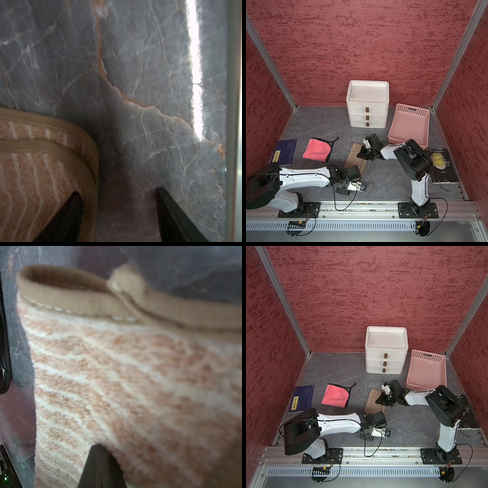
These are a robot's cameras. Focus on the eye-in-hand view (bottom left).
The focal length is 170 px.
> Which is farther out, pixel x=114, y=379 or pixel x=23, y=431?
pixel x=23, y=431
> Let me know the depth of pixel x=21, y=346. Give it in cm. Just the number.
17.3
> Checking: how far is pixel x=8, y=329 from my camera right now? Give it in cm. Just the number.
19.4
